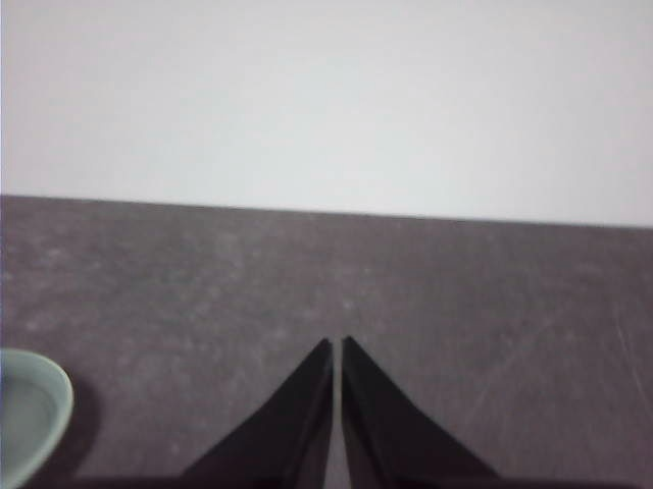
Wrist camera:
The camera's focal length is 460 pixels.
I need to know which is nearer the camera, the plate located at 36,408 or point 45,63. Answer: plate located at 36,408
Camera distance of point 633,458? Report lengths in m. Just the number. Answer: 0.337
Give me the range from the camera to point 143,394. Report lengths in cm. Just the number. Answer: 38.8
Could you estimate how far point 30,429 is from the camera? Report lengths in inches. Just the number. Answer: 13.5
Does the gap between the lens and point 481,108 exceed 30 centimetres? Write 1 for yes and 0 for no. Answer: 1
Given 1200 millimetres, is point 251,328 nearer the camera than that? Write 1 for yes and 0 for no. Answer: 1
